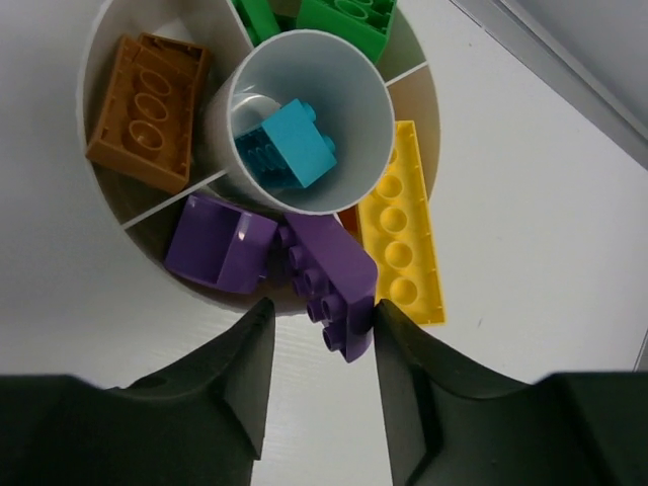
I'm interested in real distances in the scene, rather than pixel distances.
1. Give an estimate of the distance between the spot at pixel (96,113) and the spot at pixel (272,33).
0.070 m
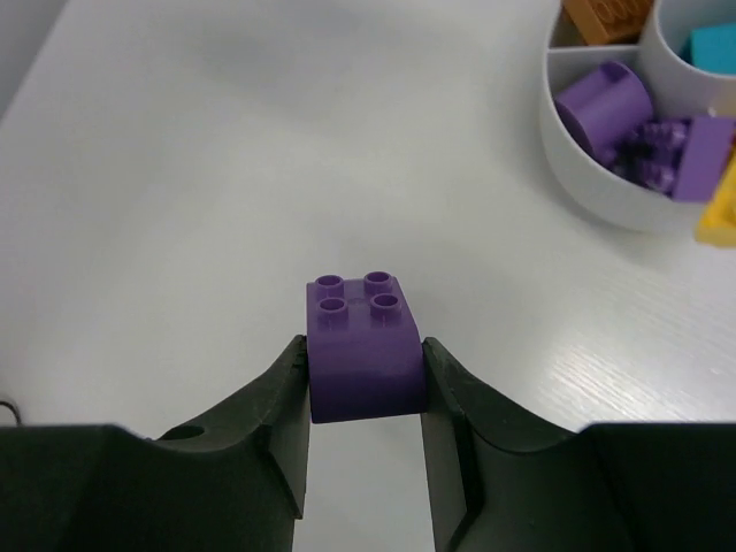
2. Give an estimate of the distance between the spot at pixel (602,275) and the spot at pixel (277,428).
0.266 m
